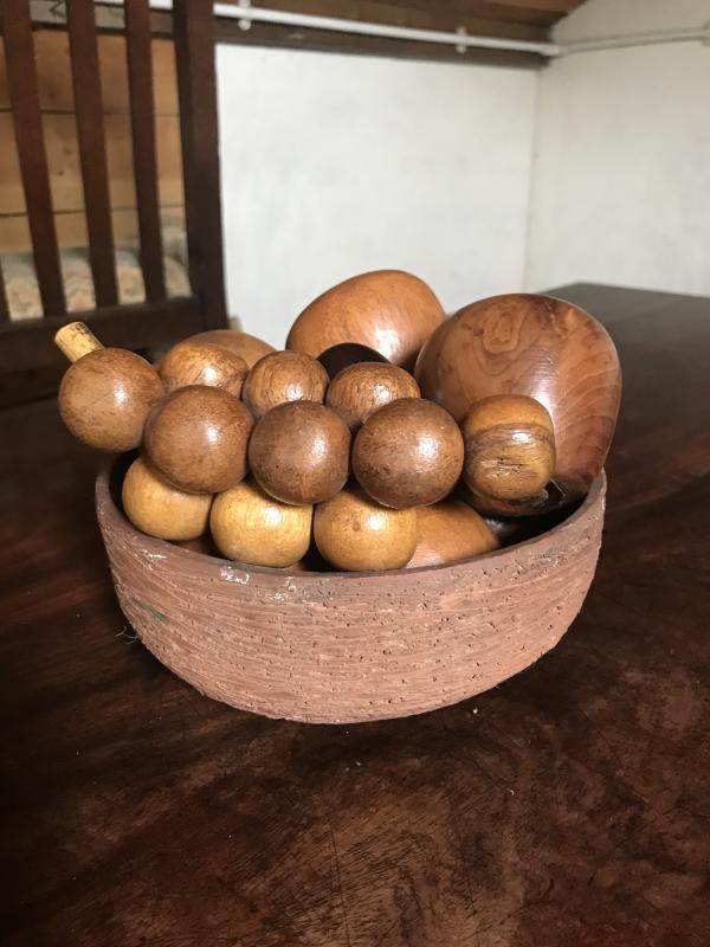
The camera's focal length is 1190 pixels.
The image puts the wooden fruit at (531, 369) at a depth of 0.58 m.
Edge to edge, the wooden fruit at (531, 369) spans 0.10 m.
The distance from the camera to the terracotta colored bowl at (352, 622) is 0.50 m.
